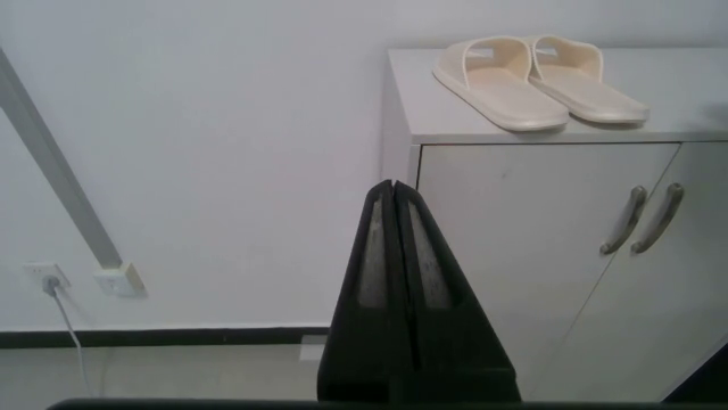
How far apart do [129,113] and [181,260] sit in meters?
0.358

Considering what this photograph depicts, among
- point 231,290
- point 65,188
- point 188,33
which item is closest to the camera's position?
point 188,33

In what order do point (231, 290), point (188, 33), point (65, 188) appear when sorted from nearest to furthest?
1. point (188, 33)
2. point (65, 188)
3. point (231, 290)

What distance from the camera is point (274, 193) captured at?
2.501ft

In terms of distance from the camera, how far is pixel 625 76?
0.516 m

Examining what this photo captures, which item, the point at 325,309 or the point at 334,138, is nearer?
the point at 334,138

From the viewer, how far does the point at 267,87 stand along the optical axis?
2.086 feet

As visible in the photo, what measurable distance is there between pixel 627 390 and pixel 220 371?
3.169 feet

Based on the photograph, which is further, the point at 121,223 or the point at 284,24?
the point at 121,223

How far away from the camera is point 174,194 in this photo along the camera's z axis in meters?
0.753

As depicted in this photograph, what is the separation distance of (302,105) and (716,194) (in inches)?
23.47

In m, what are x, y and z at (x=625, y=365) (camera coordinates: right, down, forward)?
(0.487, 0.286, 0.670)

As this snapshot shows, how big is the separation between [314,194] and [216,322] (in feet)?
1.690

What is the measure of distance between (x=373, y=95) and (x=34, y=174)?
670 mm

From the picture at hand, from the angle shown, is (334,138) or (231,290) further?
(231,290)

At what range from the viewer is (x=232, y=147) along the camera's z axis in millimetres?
698

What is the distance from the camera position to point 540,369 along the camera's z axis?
67.6cm

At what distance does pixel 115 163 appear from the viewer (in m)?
0.706

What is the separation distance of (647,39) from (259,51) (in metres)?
0.668

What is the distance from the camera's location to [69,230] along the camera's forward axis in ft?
2.606

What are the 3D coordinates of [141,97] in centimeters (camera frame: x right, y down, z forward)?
(-37.9, -19.4, 63.4)

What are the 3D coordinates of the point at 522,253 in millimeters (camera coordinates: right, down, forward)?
(205, 55, 467)

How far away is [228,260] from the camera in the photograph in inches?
34.20
